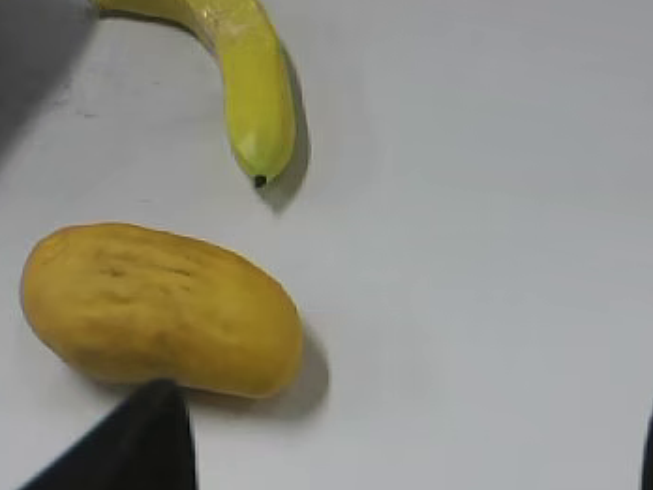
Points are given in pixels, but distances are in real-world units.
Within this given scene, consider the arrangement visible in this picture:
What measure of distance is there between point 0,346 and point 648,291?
0.275 m

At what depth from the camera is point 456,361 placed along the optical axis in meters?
0.375

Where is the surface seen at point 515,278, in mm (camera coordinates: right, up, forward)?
(83, -15, 397)

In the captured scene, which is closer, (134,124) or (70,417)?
(70,417)

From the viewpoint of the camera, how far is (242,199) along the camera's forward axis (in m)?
0.440

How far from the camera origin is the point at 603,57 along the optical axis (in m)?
0.476

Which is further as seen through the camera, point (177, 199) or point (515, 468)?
point (177, 199)

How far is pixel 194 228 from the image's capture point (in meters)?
0.433

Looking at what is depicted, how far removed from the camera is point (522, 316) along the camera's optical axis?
0.385 m

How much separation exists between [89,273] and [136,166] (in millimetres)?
110

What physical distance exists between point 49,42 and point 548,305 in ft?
1.009

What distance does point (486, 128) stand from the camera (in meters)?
0.453

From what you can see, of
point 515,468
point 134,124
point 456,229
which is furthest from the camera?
point 134,124

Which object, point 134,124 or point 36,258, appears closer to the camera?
point 36,258

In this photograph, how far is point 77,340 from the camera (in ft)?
1.167

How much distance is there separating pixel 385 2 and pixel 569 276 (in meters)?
0.208

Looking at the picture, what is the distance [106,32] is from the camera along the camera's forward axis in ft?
1.711

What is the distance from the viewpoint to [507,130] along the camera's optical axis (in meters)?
0.451

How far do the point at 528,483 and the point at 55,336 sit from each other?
0.611ft

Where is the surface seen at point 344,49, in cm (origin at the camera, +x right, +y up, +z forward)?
(1.0, 10.5, 49.8)

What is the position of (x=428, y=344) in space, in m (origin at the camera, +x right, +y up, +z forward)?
(0.043, -0.042, 0.382)

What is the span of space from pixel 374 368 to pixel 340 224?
7.8cm

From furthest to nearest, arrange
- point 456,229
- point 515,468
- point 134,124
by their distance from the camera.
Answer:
point 134,124
point 456,229
point 515,468
